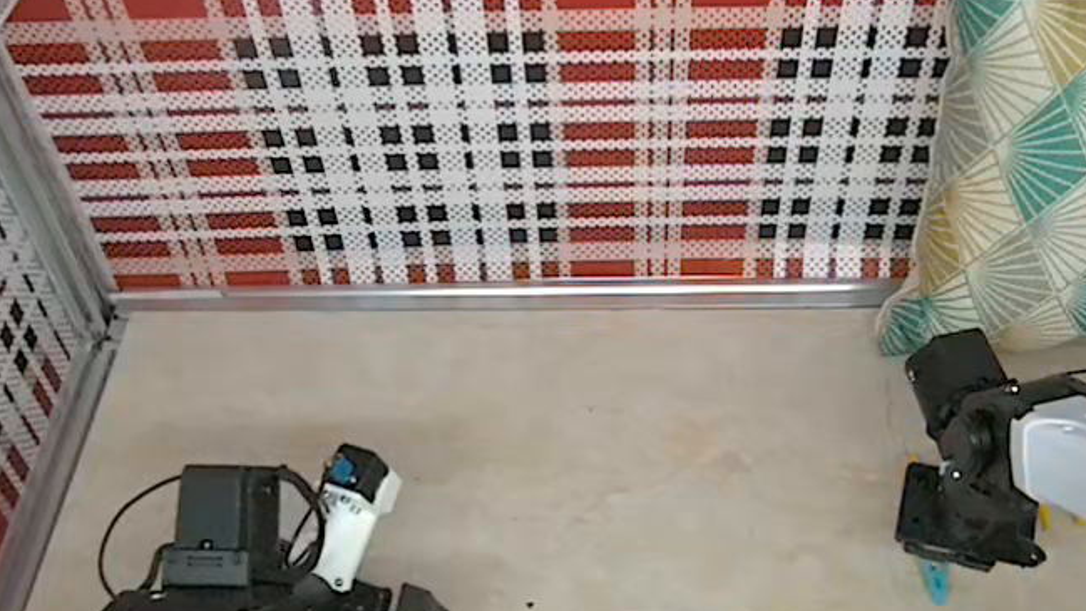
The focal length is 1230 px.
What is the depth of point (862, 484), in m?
1.10
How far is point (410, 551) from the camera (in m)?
1.05
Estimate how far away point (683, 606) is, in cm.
103.2
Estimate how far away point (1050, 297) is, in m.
1.06
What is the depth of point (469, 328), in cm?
123.2
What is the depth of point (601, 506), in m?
1.09
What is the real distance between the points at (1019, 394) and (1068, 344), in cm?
38.4
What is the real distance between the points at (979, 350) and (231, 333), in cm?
75.3
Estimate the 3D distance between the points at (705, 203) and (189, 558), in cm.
69.0
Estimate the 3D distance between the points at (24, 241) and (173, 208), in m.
0.14
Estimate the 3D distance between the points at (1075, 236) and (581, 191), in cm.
46.8
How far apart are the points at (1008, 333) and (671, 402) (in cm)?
31.2
